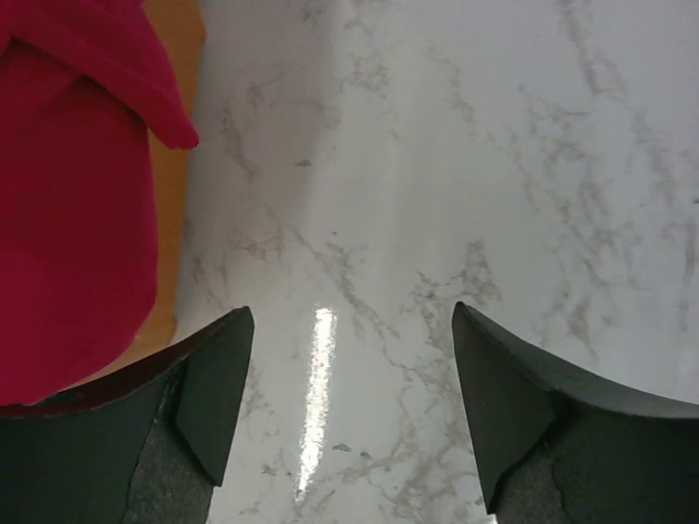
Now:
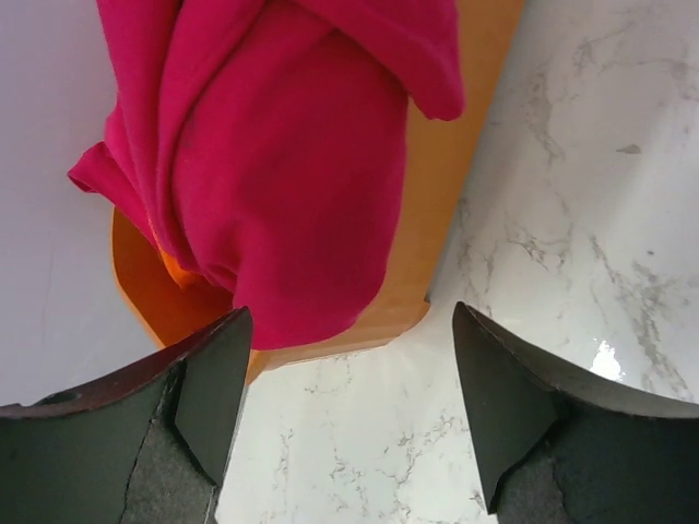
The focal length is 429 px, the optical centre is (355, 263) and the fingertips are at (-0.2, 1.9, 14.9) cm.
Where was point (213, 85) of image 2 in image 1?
out of view
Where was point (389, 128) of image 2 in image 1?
[136, 161]
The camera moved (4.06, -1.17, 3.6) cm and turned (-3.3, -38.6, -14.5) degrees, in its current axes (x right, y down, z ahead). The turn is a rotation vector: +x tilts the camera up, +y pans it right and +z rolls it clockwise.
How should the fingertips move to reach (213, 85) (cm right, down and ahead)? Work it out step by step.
Match in image 1: out of view, so can't triangulate
Depth by eye ≈ 13.8 cm
Right of the camera = (x - centre x) · depth / focal length = (213 - 355) · 13.8 / 429 = -4.6 cm
Down from the camera = (y - centre y) · depth / focal length = (85 - 263) · 13.8 / 429 = -5.7 cm
From the fingertips = (right, down, depth) - fingertips = (-4.6, -5.7, 13.8) - (-0.2, 1.9, 14.9) = (-4.4, -7.6, -1.1) cm
Would closing now pinch that exact spot? no
